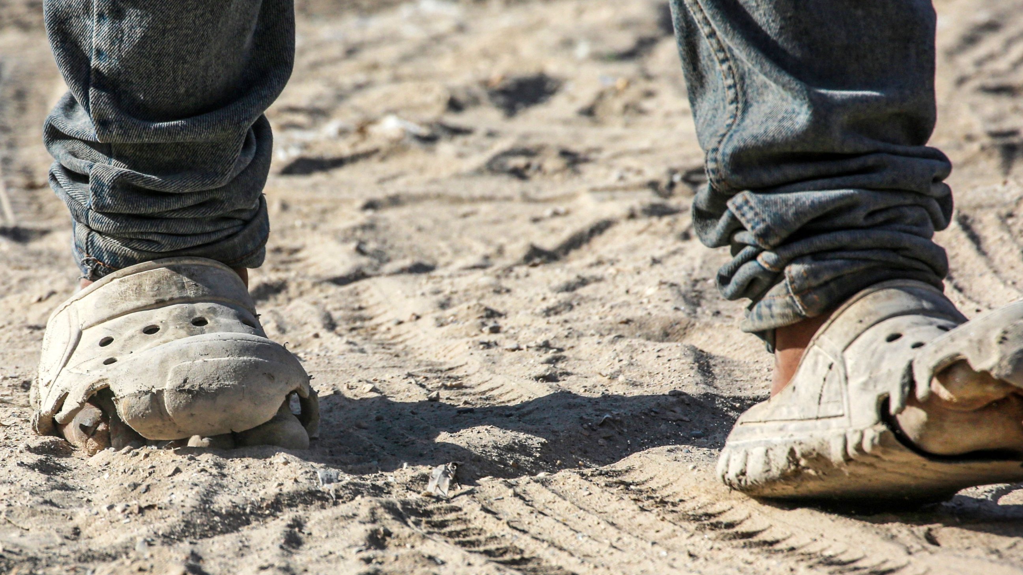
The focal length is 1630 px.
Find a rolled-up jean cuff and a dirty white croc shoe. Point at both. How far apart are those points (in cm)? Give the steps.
Rolled-up jean cuff: pixel (818, 299), depth ≈ 96.1 cm
Dirty white croc shoe: pixel (895, 383), depth ≈ 88.2 cm
Gap across the image ≈ 5.4 cm
Depth gap = 96.1 − 88.2 = 7.9 cm
Total distance = √(gap across the image² + depth gap²) = √(5.4² + 7.9²) = 9.6 cm
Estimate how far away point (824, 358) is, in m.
0.950
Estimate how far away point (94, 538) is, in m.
0.907
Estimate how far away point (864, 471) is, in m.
0.904
